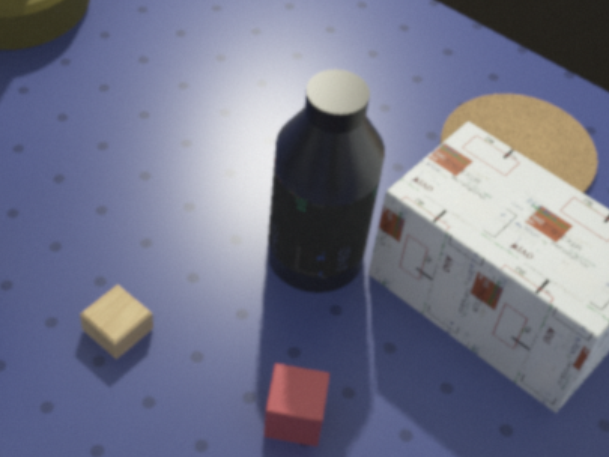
How far off is the block at pixel (296, 405) from whoever took this picture? Use centimeters. Roughly is fine. -> 49
Check if pixel (203, 260) is closer to camera than pixel (540, 293). -> Nope
What's the depth to pixel (56, 35)? Use centimeters. Roughly is fine. -> 67
